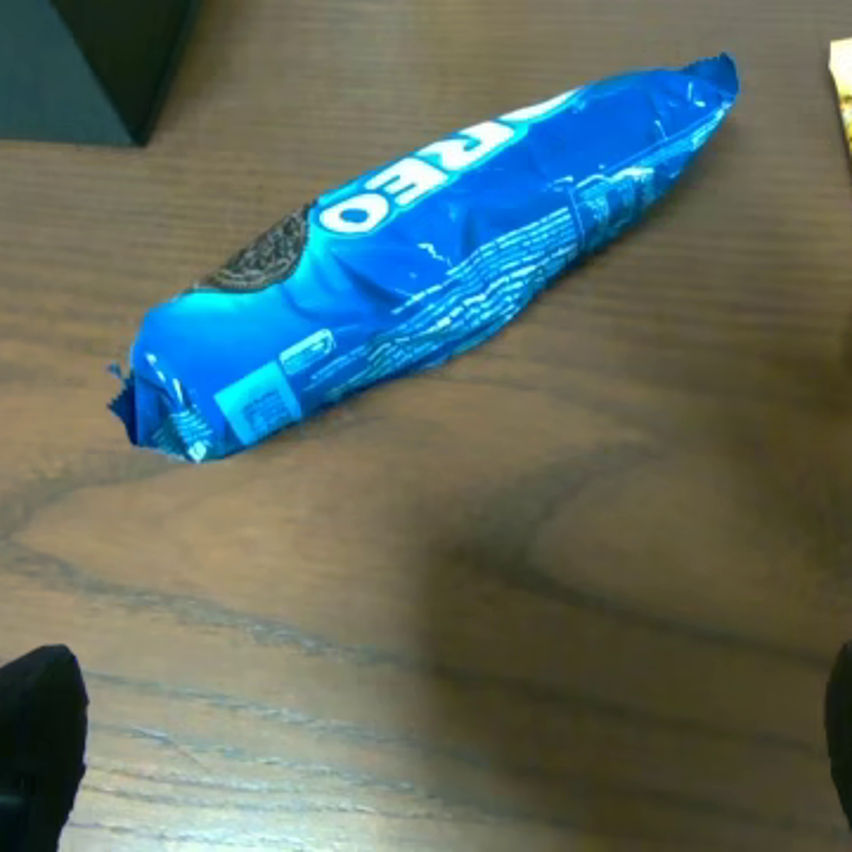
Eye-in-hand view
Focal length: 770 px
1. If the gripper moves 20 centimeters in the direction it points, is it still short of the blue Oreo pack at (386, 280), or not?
no
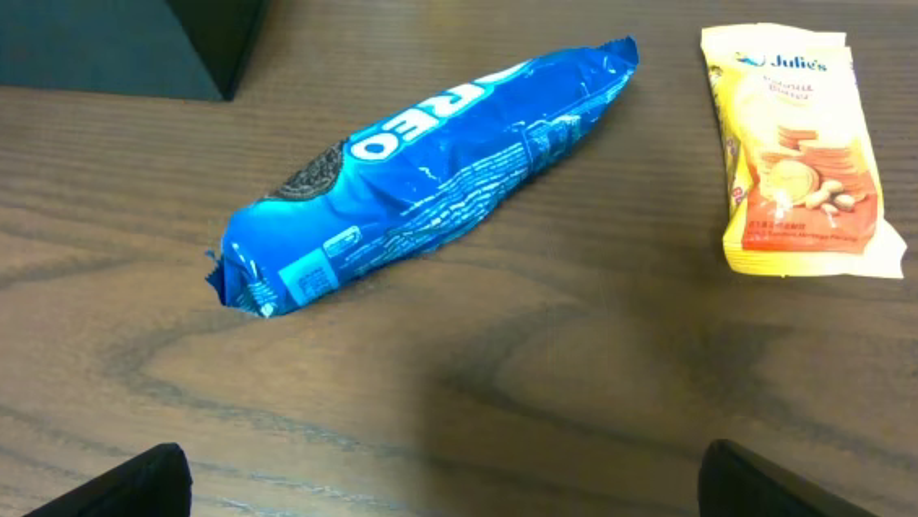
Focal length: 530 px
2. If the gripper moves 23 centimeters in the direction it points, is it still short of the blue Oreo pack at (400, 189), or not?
no
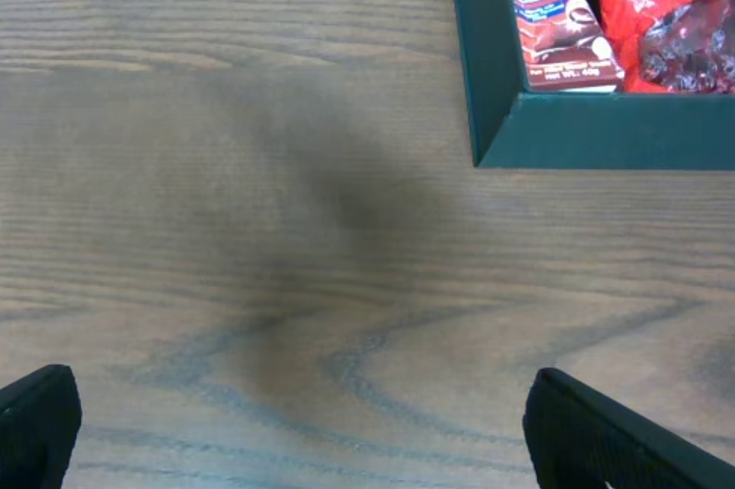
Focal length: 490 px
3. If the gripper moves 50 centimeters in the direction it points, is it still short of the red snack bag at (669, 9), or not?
no
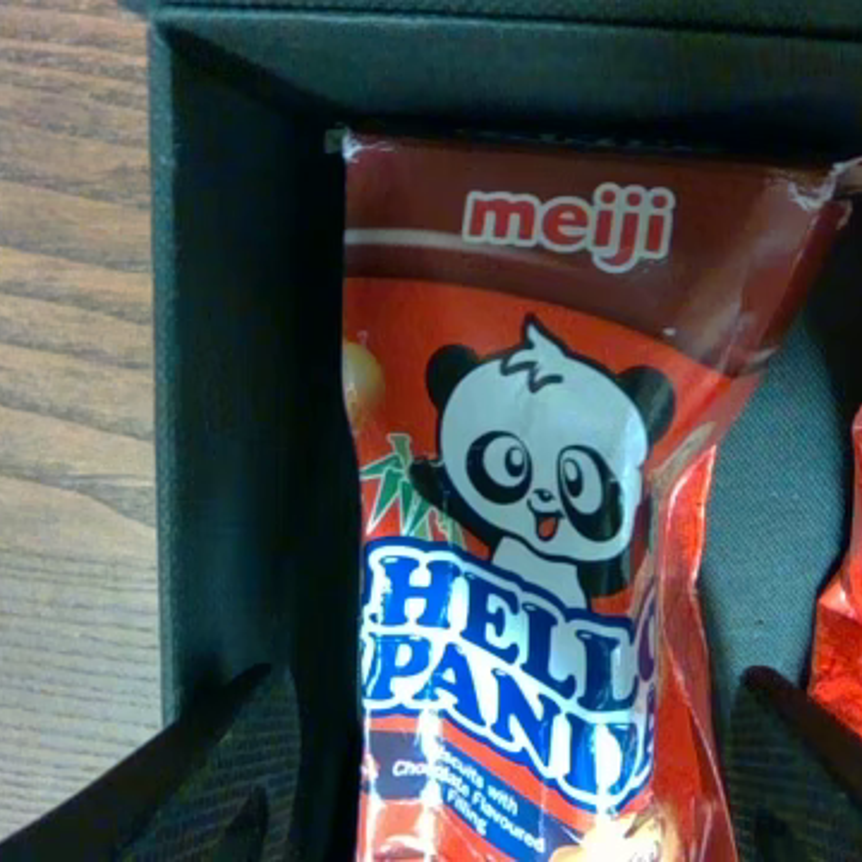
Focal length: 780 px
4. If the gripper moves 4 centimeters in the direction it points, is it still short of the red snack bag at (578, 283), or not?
no
